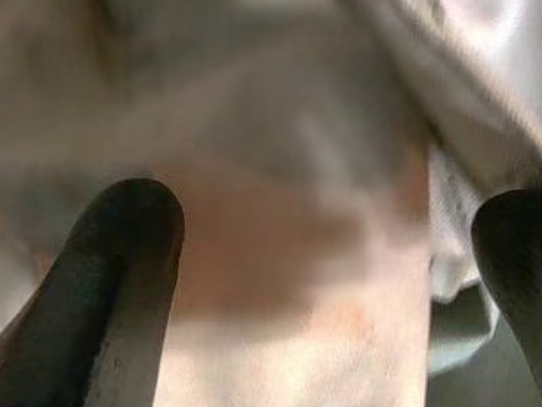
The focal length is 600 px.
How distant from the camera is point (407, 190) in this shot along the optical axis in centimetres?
11.7

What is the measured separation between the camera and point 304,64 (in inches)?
4.49

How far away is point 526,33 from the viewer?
11.9 centimetres

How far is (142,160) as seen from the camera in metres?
0.12

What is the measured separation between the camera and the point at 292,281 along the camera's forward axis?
0.12m

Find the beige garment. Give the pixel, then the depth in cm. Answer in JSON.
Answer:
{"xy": [259, 258], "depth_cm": 11.7}

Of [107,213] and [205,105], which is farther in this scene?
[205,105]

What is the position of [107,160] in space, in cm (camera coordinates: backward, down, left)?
(-11.7, -0.8, 3.2)

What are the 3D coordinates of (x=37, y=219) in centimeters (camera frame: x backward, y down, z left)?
(-11.2, 0.3, 4.3)

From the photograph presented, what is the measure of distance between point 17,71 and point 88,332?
0.08m

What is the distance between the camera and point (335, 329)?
0.392ft

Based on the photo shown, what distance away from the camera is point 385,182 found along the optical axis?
116 millimetres

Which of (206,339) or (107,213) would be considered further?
(206,339)

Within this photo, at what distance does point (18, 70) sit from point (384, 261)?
8.7 cm

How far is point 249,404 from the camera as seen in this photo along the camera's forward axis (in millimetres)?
115

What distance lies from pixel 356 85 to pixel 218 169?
1.24 inches

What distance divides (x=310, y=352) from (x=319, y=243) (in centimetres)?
2.2
